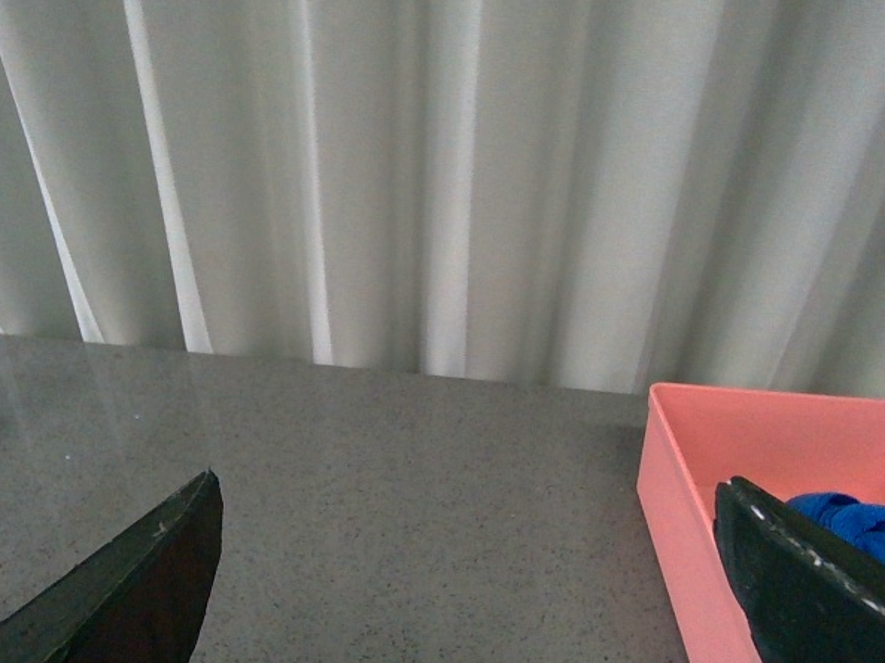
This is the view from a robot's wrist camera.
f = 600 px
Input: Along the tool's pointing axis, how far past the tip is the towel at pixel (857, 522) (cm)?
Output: 20.1 centimeters along the approach axis.
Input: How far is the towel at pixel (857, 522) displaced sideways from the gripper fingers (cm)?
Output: Around 28.2 centimeters right.
